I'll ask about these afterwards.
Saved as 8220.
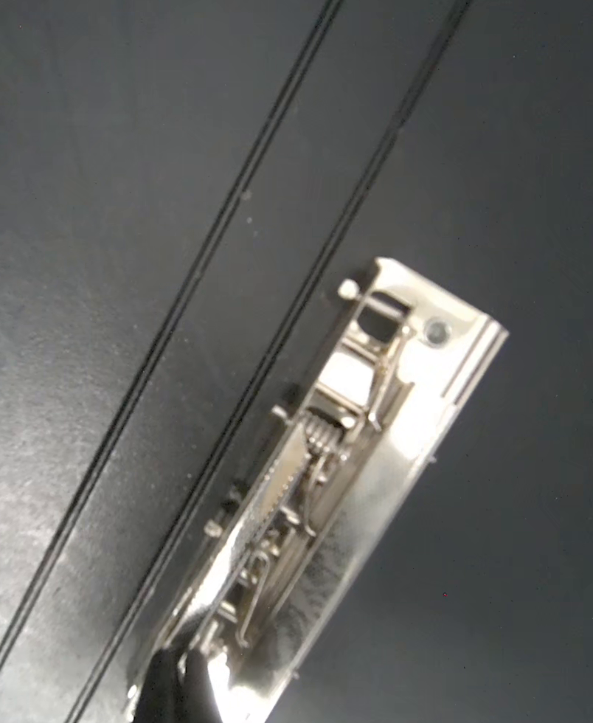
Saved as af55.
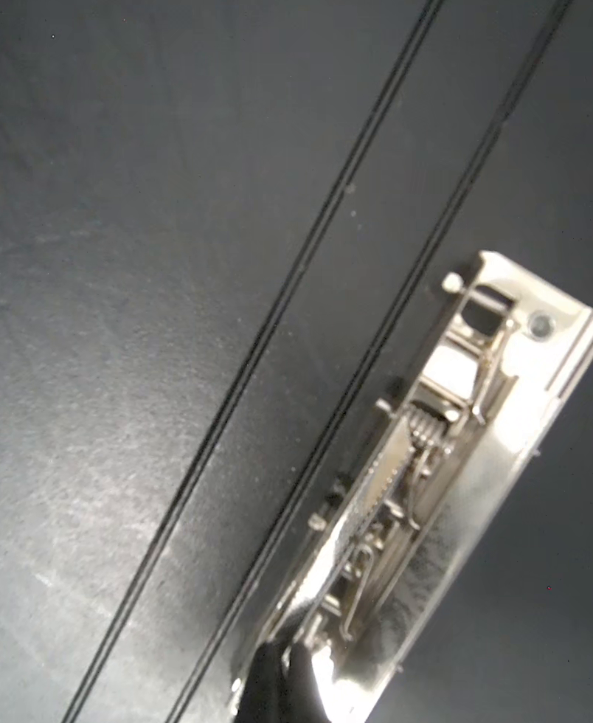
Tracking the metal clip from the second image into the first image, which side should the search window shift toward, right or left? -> left
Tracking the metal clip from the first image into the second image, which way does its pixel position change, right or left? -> right
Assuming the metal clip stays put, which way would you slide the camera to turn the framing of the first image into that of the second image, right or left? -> left
